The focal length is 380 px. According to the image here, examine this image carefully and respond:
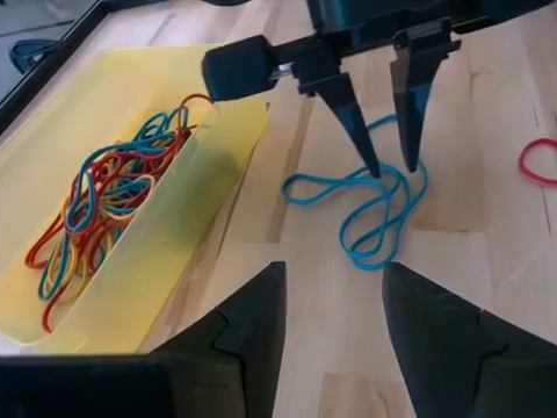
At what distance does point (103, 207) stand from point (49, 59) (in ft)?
1.26

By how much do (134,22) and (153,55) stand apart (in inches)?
11.16

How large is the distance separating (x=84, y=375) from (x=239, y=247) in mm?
233

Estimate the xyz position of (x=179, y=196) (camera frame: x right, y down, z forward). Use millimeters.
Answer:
(-65, -8, 251)

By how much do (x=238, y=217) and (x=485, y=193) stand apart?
17.2 cm

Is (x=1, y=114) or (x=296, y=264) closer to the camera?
(x=296, y=264)

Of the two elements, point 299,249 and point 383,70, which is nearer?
point 299,249

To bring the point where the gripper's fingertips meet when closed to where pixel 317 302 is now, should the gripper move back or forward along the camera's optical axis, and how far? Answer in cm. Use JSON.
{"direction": "forward", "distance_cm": 11.7}

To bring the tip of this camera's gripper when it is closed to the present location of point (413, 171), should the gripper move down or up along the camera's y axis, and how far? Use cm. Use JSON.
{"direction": "up", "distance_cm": 4.4}

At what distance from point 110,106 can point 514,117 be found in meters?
0.37

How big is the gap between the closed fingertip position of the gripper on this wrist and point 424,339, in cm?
3.6

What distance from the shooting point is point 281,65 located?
0.21m

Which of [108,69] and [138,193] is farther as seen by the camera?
[108,69]

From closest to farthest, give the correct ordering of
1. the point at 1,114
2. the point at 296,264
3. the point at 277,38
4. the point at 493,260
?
1. the point at 493,260
2. the point at 296,264
3. the point at 277,38
4. the point at 1,114

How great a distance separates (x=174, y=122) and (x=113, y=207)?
0.09 meters

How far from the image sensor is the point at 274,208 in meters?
0.28

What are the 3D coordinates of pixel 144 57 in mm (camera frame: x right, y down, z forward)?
(-127, -144, 365)

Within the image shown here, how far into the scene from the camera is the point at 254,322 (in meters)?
0.07

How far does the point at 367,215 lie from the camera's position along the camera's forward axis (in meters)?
0.25

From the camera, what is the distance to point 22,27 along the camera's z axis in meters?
3.22

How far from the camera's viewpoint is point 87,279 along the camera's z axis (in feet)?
0.95

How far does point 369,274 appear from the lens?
0.739 ft

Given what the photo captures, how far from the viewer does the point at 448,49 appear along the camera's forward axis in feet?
0.63

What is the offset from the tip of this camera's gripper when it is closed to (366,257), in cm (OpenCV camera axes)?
(3.8, 1.0, 12.5)

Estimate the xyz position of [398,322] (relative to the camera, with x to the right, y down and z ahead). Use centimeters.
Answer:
(2.9, 2.8, 9.0)

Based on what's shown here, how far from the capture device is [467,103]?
283 millimetres

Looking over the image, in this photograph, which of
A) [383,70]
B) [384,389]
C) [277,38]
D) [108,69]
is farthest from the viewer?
[277,38]
